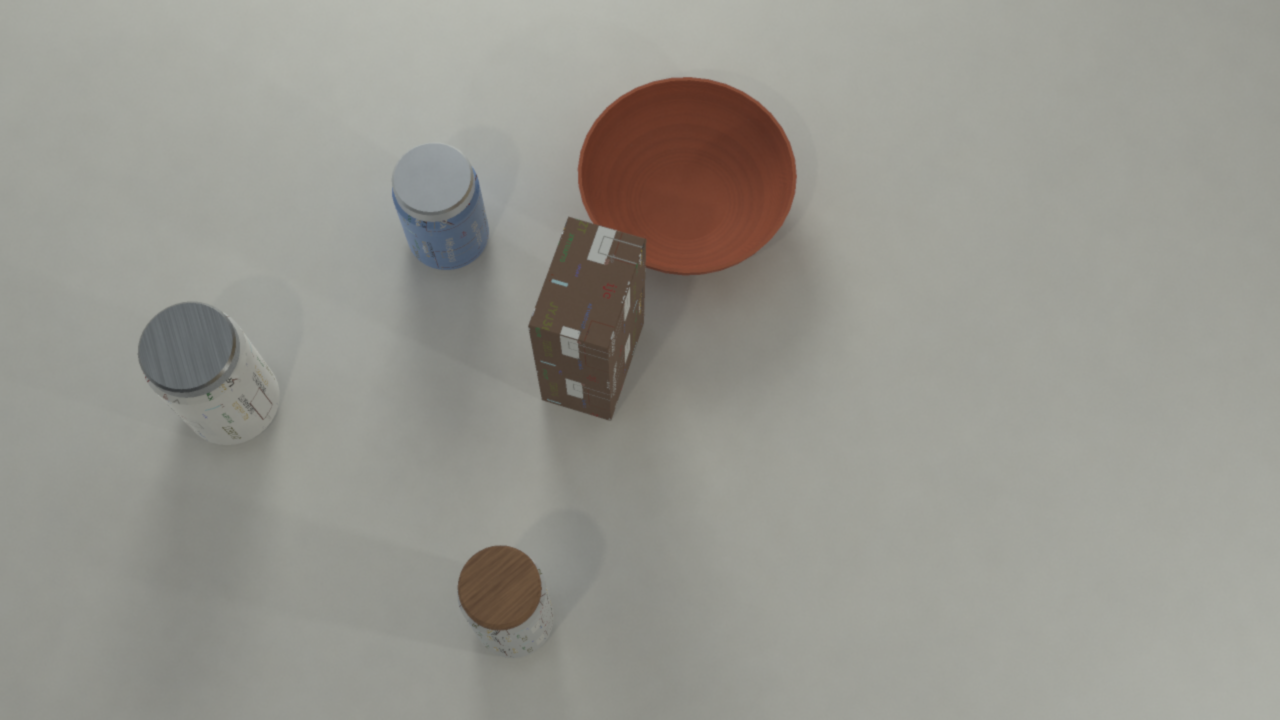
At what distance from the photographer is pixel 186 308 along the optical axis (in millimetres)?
996

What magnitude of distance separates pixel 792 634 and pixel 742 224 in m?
0.337

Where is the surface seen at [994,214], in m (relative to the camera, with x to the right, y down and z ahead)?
(0.298, -0.122, 1.166)

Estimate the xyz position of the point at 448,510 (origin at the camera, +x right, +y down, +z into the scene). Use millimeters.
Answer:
(-148, 116, 1076)

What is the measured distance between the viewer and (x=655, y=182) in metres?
1.170

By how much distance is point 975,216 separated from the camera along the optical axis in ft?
3.824

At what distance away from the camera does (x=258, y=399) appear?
105.0cm

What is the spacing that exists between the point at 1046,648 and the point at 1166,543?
12.9 cm

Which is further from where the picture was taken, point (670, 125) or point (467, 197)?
point (670, 125)

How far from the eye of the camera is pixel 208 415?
1017 mm

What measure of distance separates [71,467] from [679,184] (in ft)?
1.762

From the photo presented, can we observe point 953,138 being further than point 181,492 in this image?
Yes

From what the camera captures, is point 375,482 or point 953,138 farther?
point 953,138

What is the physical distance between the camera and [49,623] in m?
1.044

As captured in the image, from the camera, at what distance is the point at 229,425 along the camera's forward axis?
3.433 feet

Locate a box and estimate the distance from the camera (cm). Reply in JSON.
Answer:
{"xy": [589, 317], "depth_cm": 95.6}

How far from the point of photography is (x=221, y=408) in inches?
39.89

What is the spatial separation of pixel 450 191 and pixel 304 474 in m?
0.249
